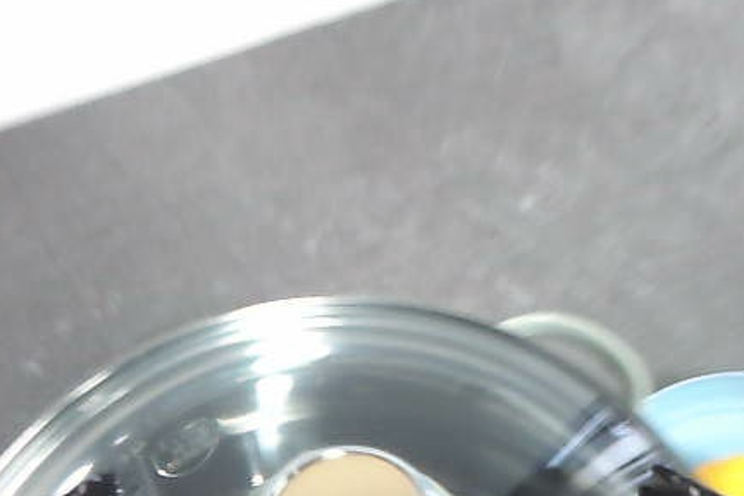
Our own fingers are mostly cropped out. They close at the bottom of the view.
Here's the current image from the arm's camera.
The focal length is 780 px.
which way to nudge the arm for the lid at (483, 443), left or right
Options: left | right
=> right
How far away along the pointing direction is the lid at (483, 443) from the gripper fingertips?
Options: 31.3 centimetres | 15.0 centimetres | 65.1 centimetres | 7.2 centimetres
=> 15.0 centimetres
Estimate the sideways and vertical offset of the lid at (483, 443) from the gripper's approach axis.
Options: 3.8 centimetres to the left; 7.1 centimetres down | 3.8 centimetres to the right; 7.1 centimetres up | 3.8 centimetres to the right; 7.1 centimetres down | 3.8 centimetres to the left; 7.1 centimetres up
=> 3.8 centimetres to the right; 7.1 centimetres down
